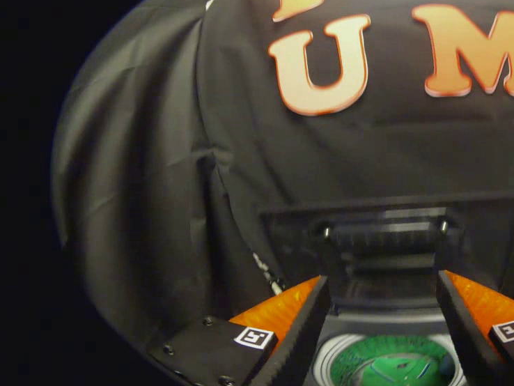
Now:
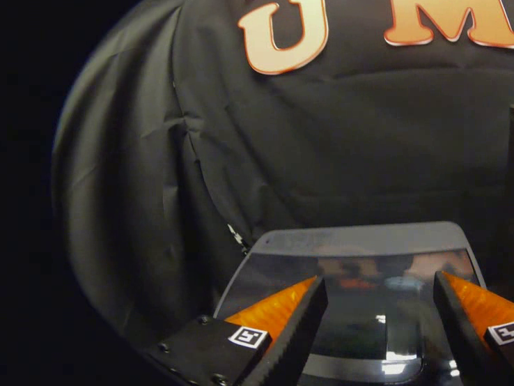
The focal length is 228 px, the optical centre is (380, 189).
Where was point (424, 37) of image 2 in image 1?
[463, 87]
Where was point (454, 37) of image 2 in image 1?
[491, 87]
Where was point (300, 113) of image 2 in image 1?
[337, 157]
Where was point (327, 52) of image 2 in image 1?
[366, 96]
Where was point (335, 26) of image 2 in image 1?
[374, 67]
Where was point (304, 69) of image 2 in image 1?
[342, 113]
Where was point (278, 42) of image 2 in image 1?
[314, 78]
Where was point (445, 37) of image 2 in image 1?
[483, 87]
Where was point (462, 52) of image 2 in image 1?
[497, 102]
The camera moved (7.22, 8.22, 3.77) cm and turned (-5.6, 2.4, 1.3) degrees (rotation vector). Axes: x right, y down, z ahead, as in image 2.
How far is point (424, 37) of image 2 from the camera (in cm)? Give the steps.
In image 1: (463, 87)
Lens distortion: too large to triangulate
Estimated depth ~ 43.9 cm
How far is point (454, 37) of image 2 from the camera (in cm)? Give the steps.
In image 1: (491, 87)
Lens distortion: too large to triangulate
Estimated depth ~ 42.7 cm
